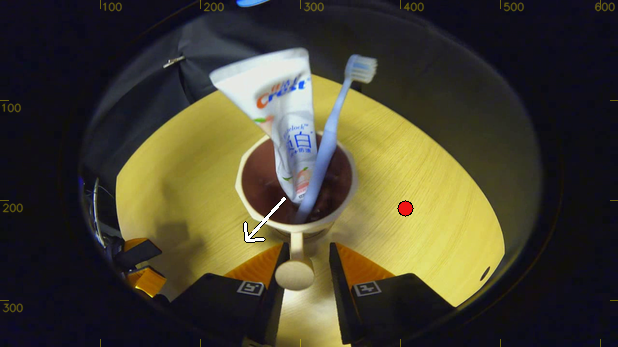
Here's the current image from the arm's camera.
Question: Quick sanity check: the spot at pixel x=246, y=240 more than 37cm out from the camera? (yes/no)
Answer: No.

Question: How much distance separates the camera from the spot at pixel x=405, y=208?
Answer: 17.9cm.

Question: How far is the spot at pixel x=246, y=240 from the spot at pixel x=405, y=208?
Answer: 21.4cm.

